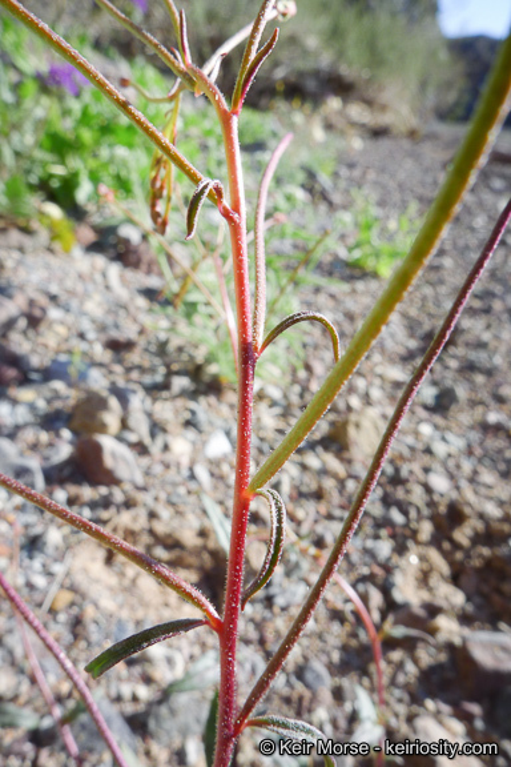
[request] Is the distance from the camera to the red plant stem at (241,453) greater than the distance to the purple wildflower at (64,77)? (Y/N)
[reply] N
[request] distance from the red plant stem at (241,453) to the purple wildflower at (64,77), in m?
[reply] 0.426 meters
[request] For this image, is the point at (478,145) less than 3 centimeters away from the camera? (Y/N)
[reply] N
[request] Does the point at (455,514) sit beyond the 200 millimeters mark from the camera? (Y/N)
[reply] Y
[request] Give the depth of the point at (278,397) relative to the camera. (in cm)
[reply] 35.5 centimeters
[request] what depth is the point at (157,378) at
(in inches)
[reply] 13.0 inches
